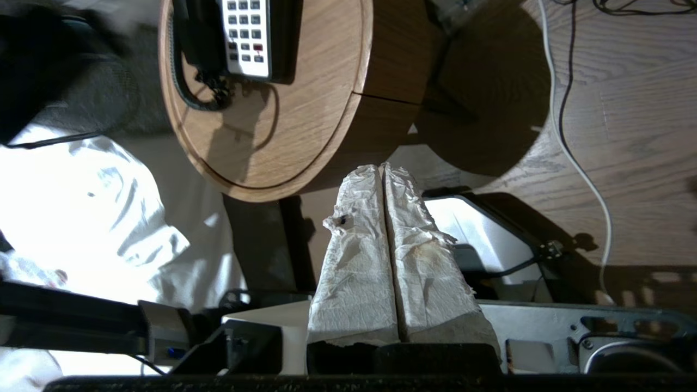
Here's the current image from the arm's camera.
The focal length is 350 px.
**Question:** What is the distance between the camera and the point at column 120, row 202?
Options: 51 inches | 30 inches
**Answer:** 30 inches

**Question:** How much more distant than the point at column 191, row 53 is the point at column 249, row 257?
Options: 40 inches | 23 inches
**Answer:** 23 inches

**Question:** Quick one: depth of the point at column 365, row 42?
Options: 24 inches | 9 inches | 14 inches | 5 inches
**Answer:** 14 inches

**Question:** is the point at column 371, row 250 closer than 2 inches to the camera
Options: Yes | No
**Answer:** No

